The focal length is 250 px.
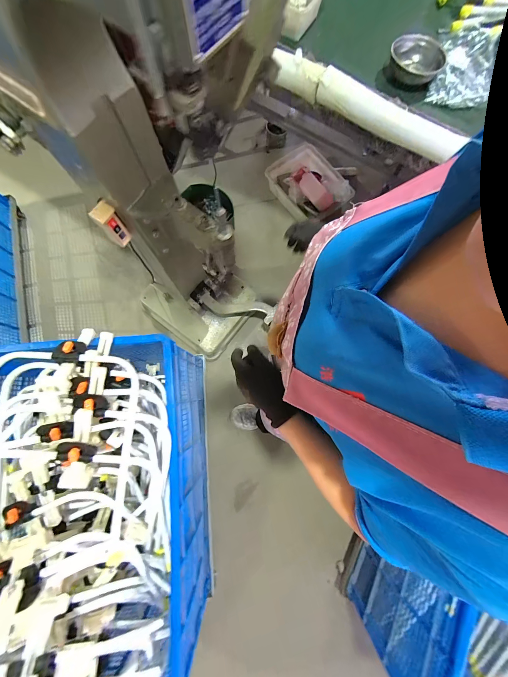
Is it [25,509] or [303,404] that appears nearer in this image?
[303,404]

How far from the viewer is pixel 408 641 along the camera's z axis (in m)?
0.79

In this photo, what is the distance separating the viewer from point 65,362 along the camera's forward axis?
0.68 meters

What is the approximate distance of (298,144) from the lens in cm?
181.9

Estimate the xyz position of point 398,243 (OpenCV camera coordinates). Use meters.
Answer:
(0.125, -0.083, 0.219)

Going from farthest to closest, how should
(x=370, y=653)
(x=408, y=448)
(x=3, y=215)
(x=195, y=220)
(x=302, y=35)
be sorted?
1. (x=3, y=215)
2. (x=370, y=653)
3. (x=302, y=35)
4. (x=195, y=220)
5. (x=408, y=448)

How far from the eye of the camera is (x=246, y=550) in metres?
1.23

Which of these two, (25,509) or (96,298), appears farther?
(96,298)

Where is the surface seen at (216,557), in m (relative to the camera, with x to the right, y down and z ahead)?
(-0.180, 1.043, 1.200)

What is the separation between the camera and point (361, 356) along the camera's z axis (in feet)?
0.65

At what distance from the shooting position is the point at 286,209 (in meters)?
1.72

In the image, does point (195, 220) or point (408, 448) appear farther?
point (195, 220)

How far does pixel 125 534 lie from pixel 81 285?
137.9cm

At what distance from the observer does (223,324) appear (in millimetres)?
1375

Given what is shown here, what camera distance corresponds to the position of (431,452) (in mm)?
161

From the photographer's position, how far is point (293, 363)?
263mm

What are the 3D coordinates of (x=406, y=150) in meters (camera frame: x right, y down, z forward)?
(0.458, -0.566, 0.758)

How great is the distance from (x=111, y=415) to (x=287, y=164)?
1.87 metres

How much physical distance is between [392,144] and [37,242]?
1984 millimetres

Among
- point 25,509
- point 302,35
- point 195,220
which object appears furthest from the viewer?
point 302,35

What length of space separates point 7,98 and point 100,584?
1106 mm

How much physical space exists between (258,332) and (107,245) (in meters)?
1.13

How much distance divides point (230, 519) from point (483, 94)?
185.5 cm
